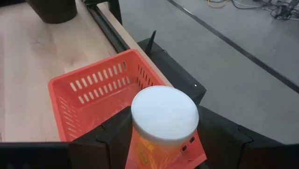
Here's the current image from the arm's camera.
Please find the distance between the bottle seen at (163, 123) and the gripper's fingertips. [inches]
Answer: Around 0.6 in to the bottle seen at (163, 123).
